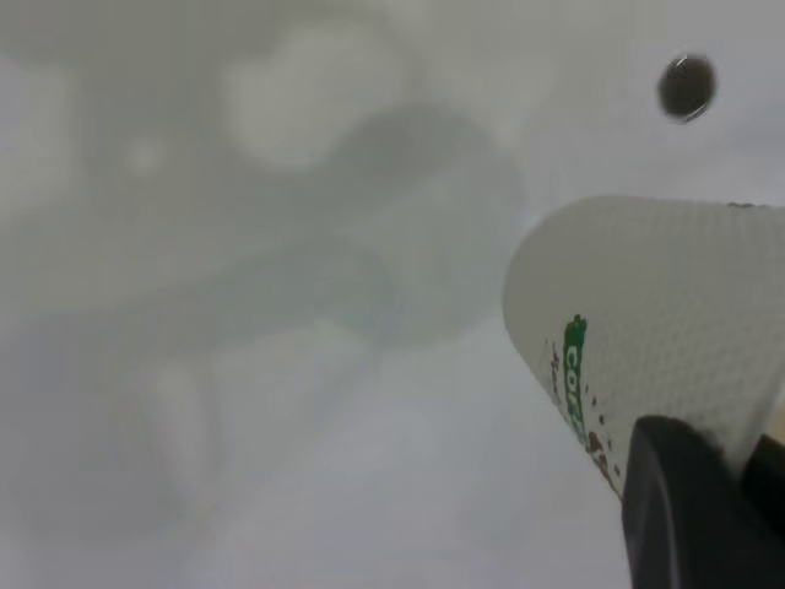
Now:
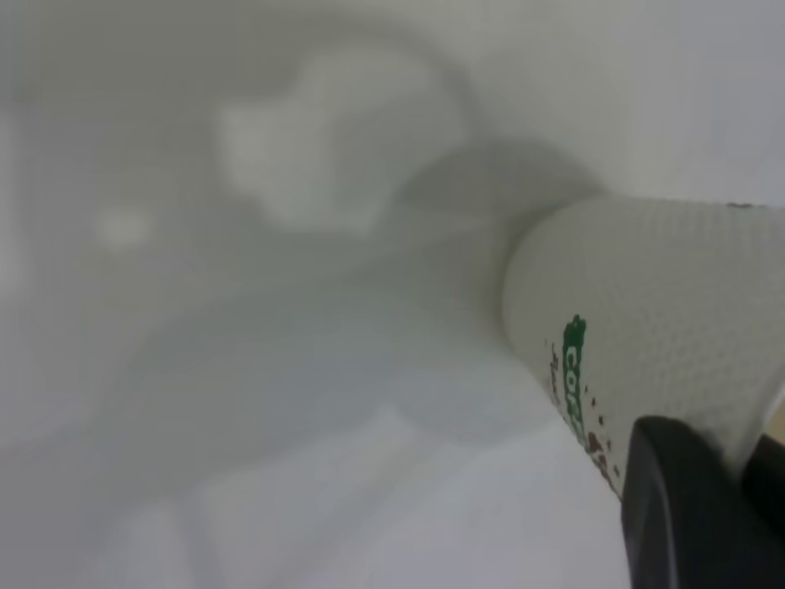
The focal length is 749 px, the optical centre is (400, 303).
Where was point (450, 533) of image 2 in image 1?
[304, 422]
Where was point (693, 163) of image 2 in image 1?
[494, 127]
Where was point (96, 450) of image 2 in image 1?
[10, 348]
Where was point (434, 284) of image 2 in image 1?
[275, 225]
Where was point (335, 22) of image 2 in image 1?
[176, 22]
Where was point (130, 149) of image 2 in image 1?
[21, 122]
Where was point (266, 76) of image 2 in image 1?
[123, 65]
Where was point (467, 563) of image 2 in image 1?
[320, 447]
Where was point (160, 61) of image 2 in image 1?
[40, 57]
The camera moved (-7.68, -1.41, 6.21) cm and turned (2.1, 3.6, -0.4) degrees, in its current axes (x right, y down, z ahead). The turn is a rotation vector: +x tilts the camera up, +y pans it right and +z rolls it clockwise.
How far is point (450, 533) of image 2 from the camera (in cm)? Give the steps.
In image 1: (304, 422)
Lens distortion: small
Without the rotation = (304, 422) rotated by (-2.1, -3.6, 0.4) degrees = (254, 451)
Shift in x = 254 - 450 = -196 px
Pixels from centre = 254 - 400 = -146 px
Depth = (focal length * move right - pixels from centre * move ahead) / shift = (749 * (-7.68) - (-146) * 6.21) / (-196) = (-5752.32 - (-906.66)) / (-196) = -4845.66 / (-196) = 24.7 cm
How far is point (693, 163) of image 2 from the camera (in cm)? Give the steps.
In image 1: (494, 127)
Lens distortion: small
Without the rotation = (494, 127) rotated by (-2.1, -3.6, 0.4) degrees = (447, 157)
Shift in x = 447 - 693 = -246 px
Pixels from centre = 447 - 400 = 47 px
Depth = (focal length * move right - pixels from centre * move ahead) / shift = (749 * (-7.68) - 47 * 6.21) / (-246) = (-5752.32 - 291.87) / (-246) = -6044.19 / (-246) = 24.6 cm
